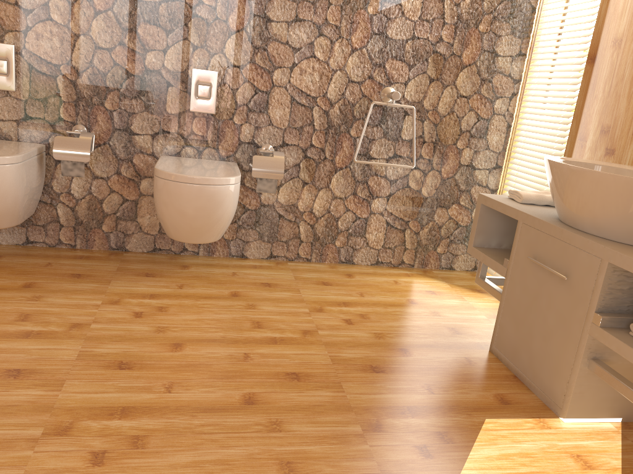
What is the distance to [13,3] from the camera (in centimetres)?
236

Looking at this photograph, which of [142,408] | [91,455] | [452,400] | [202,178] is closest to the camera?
[91,455]

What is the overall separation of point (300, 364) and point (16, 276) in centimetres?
130

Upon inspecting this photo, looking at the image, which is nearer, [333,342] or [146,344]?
[146,344]

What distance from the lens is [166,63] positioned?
8.35 feet

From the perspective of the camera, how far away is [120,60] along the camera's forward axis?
8.22 feet

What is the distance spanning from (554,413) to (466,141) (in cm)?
160

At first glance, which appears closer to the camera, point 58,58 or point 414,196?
point 58,58

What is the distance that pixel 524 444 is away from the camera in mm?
1577

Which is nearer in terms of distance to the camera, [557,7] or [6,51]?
[6,51]

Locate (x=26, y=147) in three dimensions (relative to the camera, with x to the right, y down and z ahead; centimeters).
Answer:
(-126, -39, 237)

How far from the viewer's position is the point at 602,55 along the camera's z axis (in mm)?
2364

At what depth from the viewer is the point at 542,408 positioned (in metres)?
1.78

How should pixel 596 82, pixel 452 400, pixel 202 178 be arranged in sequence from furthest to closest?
pixel 596 82 → pixel 202 178 → pixel 452 400

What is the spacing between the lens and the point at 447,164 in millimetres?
2953

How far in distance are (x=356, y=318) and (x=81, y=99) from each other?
1.60 m

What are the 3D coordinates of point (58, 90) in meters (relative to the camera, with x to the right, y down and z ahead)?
(-1.17, -0.67, 2.49)

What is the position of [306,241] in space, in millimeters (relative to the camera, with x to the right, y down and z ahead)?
(-51, 21, 2921)

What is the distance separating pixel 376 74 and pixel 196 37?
34.8 inches

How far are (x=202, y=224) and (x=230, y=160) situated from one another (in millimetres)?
502

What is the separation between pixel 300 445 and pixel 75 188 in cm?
180

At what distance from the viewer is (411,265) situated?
308 cm

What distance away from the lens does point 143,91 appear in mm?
2560
